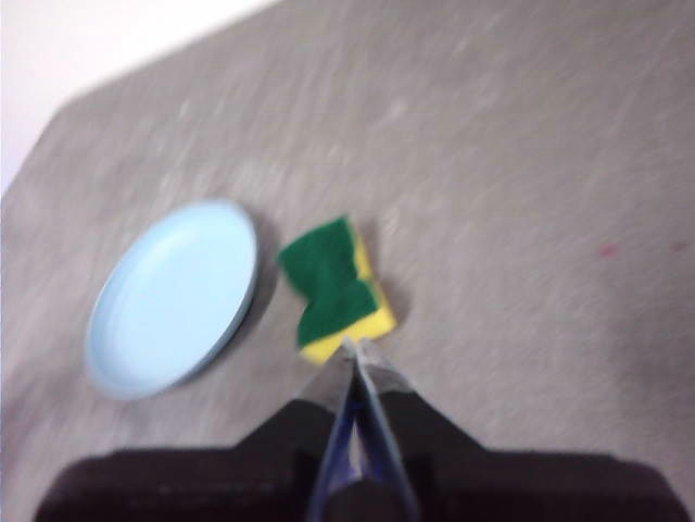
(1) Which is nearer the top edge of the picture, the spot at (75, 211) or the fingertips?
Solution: The spot at (75, 211).
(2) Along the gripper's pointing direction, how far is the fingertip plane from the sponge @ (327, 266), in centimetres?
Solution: 21.6 centimetres.
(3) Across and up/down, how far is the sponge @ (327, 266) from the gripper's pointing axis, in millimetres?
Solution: 20 millimetres to the left, 62 millimetres down.
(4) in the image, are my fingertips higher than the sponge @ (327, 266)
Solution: No.
